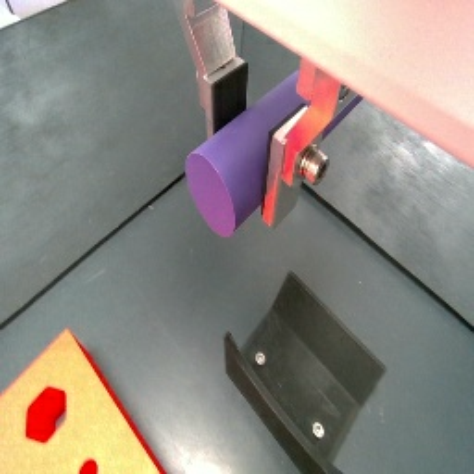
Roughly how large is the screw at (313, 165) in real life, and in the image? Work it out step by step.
Actual size: about 1.1 cm
Edges: (302, 156), (323, 173)
Size in the image = sqrt((323 - 302)^2 + (173 - 156)^2) = 27 px
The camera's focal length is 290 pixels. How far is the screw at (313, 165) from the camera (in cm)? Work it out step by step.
Depth = focal length * actual size / size in the image = 290 * 1.1 / 27 = 11.8 cm
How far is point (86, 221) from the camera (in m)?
0.374
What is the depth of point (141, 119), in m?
0.403
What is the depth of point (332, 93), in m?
0.099
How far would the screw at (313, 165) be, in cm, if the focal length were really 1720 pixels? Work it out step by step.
Depth = focal length * actual size / size in the image = 1720 * 1.1 / 27 = 70.1 cm
